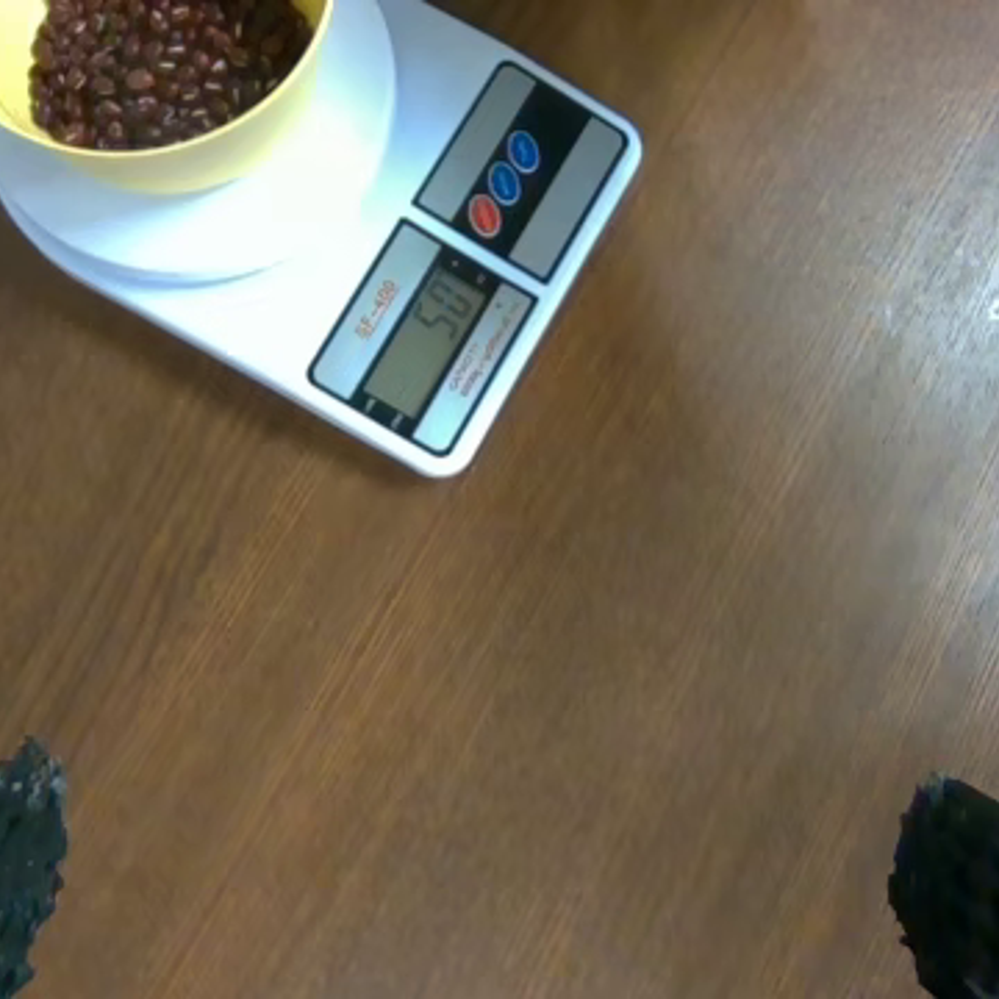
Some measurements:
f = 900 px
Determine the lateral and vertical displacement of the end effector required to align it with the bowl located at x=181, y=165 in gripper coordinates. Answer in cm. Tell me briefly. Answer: Shift 9.1 centimetres left and 4.5 centimetres up.
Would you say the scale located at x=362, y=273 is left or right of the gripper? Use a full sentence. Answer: Measured against the claw, the scale located at x=362, y=273 lies left.
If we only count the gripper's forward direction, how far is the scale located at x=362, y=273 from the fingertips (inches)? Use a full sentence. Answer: To be level with the scale located at x=362, y=273, the gripper must still advance 9.6 inches.
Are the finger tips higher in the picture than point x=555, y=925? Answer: Yes.
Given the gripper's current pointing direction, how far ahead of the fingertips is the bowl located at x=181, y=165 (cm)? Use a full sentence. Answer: The along-axis distance from the fingertips to the bowl located at x=181, y=165 works out to 20.7 centimetres.
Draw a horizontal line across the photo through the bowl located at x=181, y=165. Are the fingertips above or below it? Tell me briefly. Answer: The fingertips appear below the bowl located at x=181, y=165 in the photo.
